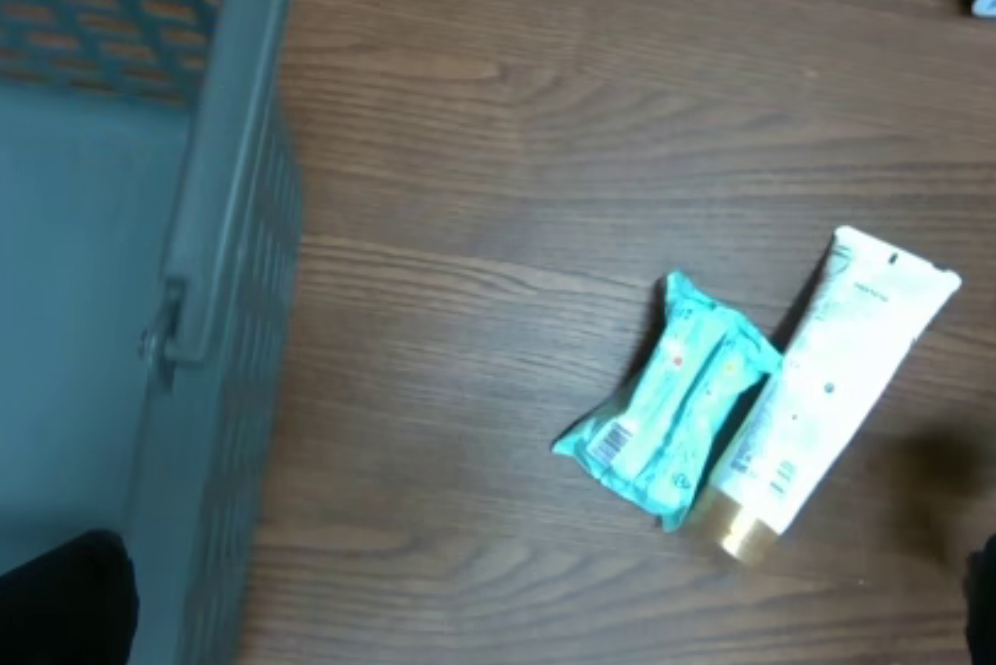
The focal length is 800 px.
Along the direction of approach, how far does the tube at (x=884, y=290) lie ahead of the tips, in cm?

34.6 centimeters

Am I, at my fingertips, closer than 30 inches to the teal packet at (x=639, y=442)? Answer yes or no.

yes

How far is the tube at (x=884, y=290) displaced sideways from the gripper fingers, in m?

right 0.199 meters

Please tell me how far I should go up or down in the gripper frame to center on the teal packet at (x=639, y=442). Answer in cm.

down 19.7 centimeters

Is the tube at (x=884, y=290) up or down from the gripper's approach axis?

down

